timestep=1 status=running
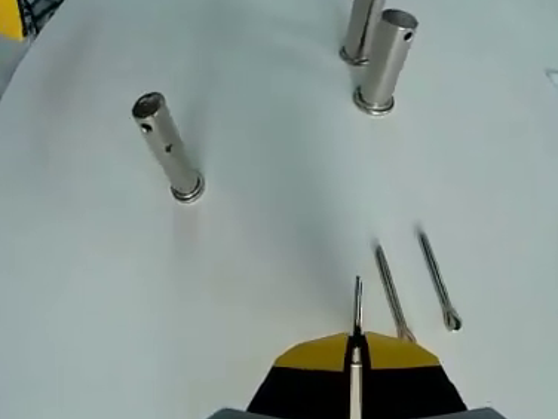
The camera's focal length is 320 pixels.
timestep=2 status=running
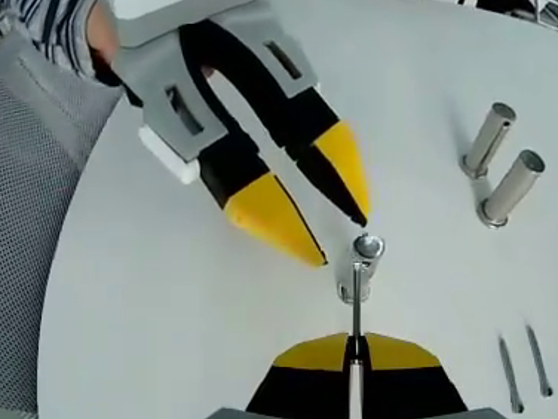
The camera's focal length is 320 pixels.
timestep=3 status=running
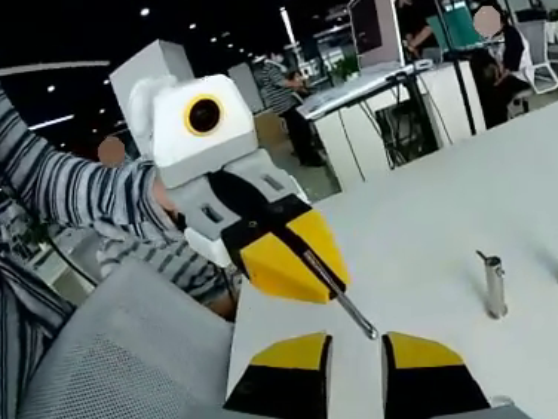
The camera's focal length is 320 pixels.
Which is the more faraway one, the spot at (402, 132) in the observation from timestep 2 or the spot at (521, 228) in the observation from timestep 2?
The spot at (402, 132) in the observation from timestep 2.
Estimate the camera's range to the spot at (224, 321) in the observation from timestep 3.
39.8 cm.
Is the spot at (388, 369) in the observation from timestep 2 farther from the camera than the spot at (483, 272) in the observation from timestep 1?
No.
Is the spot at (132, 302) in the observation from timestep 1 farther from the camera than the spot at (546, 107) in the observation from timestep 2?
No.
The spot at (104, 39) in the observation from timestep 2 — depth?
12.8 cm.
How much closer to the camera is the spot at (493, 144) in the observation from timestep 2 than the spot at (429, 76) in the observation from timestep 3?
159.3 cm.
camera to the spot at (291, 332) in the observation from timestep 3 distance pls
32.7 cm.
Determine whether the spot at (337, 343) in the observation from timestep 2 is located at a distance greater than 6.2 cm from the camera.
Yes.
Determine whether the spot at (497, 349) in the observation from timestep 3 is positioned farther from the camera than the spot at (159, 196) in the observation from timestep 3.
No.
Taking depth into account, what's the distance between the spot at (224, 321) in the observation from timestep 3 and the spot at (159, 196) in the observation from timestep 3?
21.5 cm.
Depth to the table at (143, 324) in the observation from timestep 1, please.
13.4 cm.
